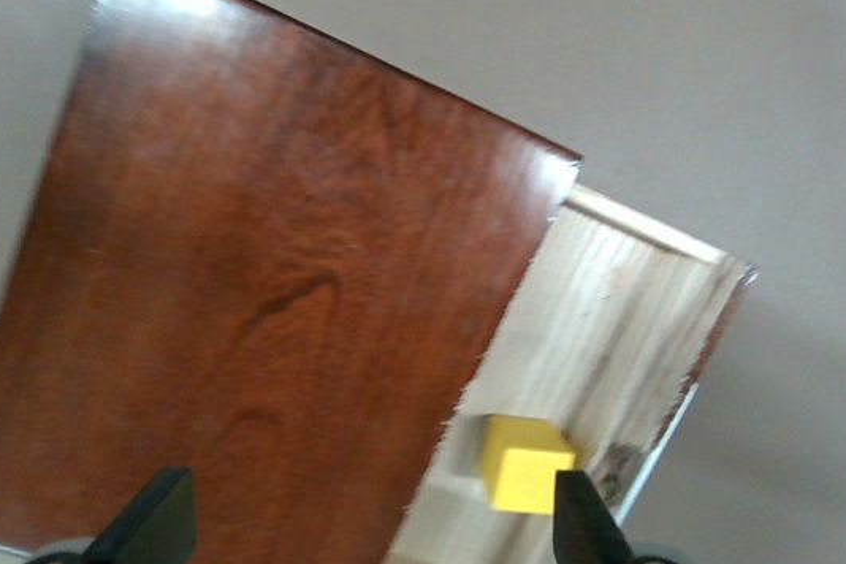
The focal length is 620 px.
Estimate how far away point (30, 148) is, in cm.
50.8
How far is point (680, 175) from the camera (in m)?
0.557
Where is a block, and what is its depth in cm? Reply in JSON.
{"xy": [525, 452], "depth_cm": 41.4}
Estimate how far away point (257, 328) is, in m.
0.338
